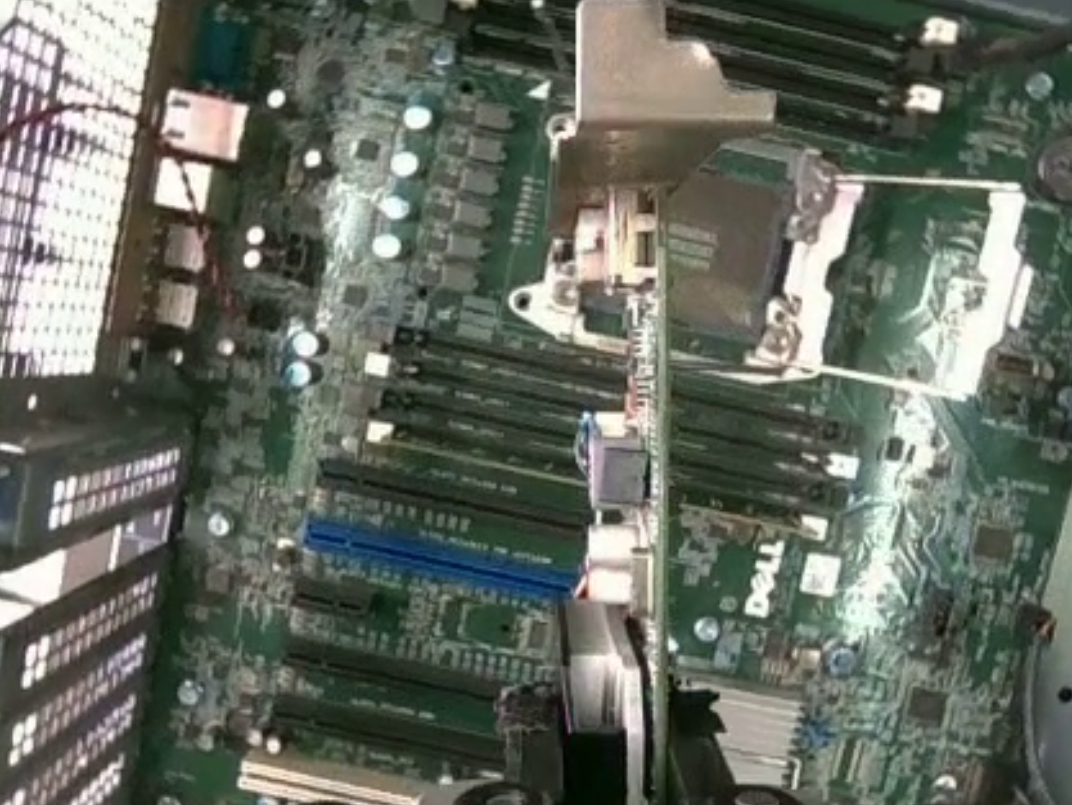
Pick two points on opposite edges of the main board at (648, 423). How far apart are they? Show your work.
Actual span ≈ 29.8 cm
Edge pixels: (154, 338), (1066, 495)
Span in pixels = √((1066 - 154)² + (495 - 338)²) = 925 px
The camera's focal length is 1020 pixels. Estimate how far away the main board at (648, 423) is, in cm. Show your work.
Distance from the camera = focal length · actual span / span in pixels = 1020 · 29.8 / 925 = 32.9 cm
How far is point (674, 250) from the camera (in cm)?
32.3
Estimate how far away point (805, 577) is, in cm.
33.2
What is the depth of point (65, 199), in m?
0.25
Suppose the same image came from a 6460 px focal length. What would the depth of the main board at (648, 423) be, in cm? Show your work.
Distance from the camera = focal length · actual span / span in pixels = 6460 · 29.8 / 925 = 208.1 cm
